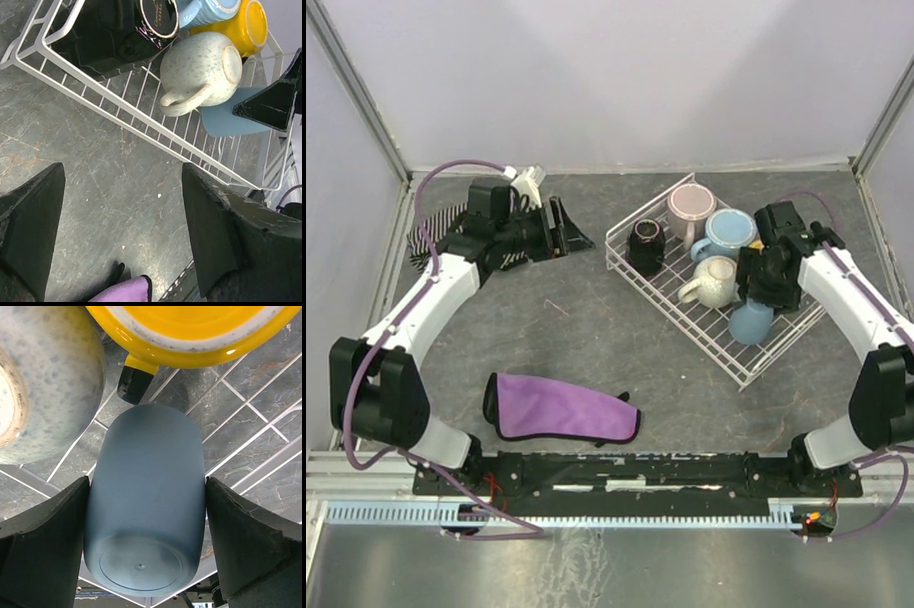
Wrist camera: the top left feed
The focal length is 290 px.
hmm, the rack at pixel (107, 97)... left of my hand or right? Left.
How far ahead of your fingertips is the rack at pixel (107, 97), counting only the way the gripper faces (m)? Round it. ~0.12 m.
